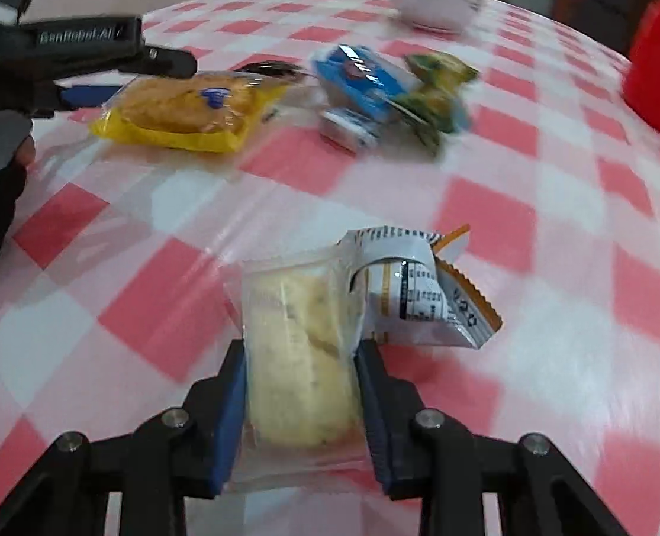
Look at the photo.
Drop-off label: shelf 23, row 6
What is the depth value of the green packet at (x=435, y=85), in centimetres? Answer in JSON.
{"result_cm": 19.7}
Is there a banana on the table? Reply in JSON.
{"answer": "no"}
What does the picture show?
A gripper is at a clear-wrapped pale snack on a red and white checked tablecloth, with other wrapped snacks and a second gripper behind.
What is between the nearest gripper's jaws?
A pale snack in clear wrapping
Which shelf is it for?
It is for shelf 23.
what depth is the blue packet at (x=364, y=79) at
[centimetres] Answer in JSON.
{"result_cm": 19.8}
